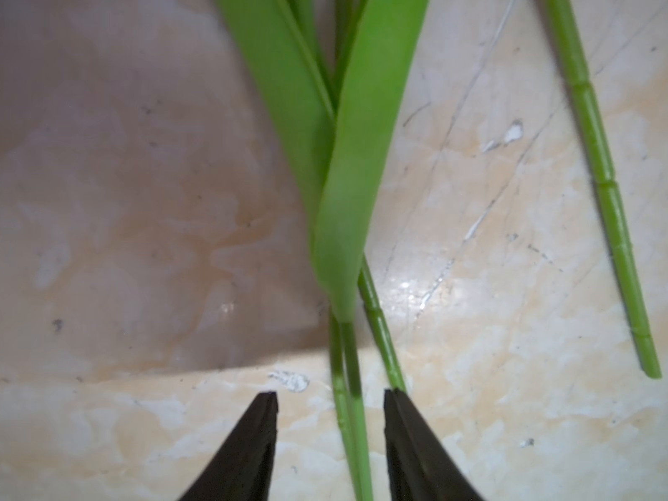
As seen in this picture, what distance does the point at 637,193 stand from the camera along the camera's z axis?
111mm

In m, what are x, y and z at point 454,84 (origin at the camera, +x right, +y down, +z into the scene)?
(0.038, -0.050, 0.090)

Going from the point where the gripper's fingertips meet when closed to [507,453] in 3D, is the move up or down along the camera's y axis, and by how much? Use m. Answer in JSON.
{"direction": "down", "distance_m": 0.048}

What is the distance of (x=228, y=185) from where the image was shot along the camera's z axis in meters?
0.090

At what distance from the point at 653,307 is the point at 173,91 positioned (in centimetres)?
20.8

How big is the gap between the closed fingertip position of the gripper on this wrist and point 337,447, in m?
0.050

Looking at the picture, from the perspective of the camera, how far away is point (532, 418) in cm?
14.1

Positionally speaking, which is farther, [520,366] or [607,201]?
[520,366]

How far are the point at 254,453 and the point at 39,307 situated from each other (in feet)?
0.295

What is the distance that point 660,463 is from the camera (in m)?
0.165

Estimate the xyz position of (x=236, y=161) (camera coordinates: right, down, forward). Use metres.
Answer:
(-0.031, -0.026, 0.089)

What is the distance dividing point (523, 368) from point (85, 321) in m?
0.180

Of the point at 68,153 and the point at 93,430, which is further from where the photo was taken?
the point at 93,430

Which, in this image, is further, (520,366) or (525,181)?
(520,366)

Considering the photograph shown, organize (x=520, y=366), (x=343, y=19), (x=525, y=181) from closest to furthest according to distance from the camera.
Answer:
(x=343, y=19) → (x=525, y=181) → (x=520, y=366)

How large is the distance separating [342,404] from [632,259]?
133 mm

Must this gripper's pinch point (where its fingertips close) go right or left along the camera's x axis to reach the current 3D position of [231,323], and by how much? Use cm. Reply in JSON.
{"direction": "left", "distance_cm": 3.7}

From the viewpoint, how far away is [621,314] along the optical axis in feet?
0.421

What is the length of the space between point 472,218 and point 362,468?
0.374 feet

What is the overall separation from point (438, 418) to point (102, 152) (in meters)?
0.164

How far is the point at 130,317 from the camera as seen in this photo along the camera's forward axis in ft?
0.327

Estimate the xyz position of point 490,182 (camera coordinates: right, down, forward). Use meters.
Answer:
(0.056, -0.023, 0.102)

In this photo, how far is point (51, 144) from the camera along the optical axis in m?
0.081

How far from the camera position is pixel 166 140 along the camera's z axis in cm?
8.4

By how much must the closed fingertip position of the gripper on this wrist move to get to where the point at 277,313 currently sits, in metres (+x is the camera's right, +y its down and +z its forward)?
(-0.020, -0.027, 0.011)

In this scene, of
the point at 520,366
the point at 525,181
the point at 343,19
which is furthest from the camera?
the point at 520,366

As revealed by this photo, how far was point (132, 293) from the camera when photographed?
0.097m
